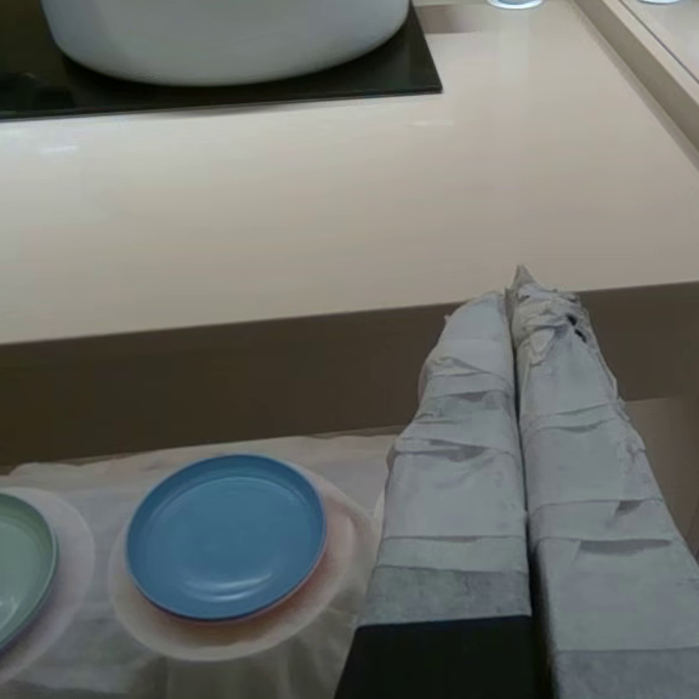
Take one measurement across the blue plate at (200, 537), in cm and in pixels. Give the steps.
True size ~ 19.1 cm
Edge pixels: (128, 537), (324, 537)
Size in the image = 324 - 128 = 196 px
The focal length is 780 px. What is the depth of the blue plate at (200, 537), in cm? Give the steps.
Distance from the camera = focal length * true size / size in the image = 780 * 19.1 / 196 = 76.0 cm
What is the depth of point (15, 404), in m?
0.411
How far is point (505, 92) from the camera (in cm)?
61.2
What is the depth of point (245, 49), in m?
0.584
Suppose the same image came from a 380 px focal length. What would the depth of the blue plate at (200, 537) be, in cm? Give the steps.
Distance from the camera = focal length * true size / size in the image = 380 * 19.1 / 196 = 37.0 cm
